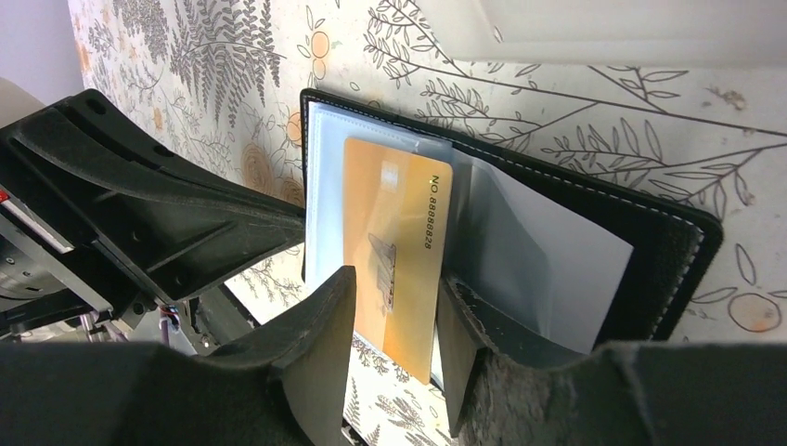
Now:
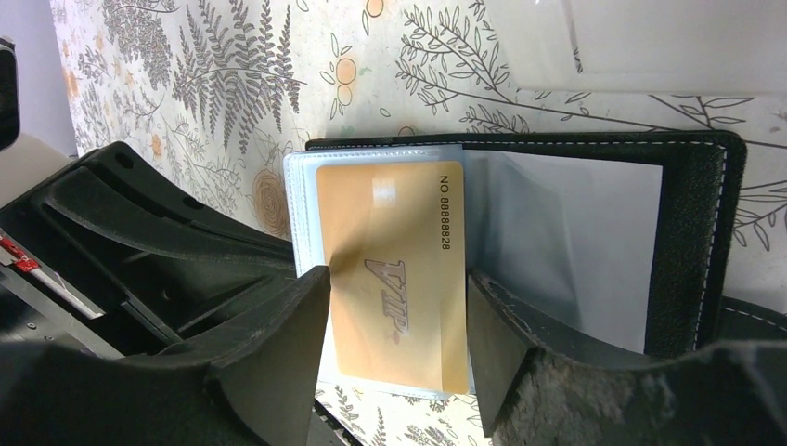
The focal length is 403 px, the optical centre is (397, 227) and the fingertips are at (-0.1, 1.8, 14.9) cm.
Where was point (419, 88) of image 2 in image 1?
[385, 62]
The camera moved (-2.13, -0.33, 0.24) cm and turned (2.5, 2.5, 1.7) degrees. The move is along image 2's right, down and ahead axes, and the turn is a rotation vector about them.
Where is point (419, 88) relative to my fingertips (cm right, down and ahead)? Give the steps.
In image 1: (385, 62)
Lens distortion: small
Corrected for the turn = (385, 62) rotated by (-2.5, -2.5, -1.7) degrees = (363, 82)
Shift in x = 363 - 419 = -56 px
Pixels from centre = 363 - 397 = -34 px
Depth = (focal length × move right - pixels from centre × move ahead) / shift = (403 × (-2.13) - (-34) × 0.24) / (-56) = (-858.39 - (-8.16)) / (-56) = -850.23 / (-56) = 15.2 cm
Right of the camera = (x - centre x) × depth / focal length = (419 - 397) × 15.2 / 403 = 0.8 cm
Down from the camera = (y - centre y) × depth / focal length = (88 - 227) × 15.2 / 403 = -5.2 cm
Offset = (right, down, depth) - fingertips = (0.8, -5.2, 15.2) - (-0.1, 1.8, 14.9) = (0.9, -7.0, 0.3) cm
Would closing now pinch that exact spot? no
